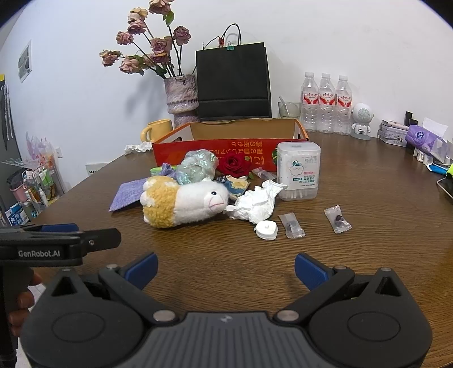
Direction check: does moving the tissue @ (254, 206) to the purple cloth @ (129, 192) mean going left or right in the image?
[1] left
[2] right
[1] left
Quick one: the white cap @ (266, 229) narrower than 5 centimetres?
[1] No
[2] Yes
[2] Yes
To reach the purple cloth @ (129, 192), does the white cap @ (266, 229) need to go left or right, judging by the image?
[1] right
[2] left
[2] left
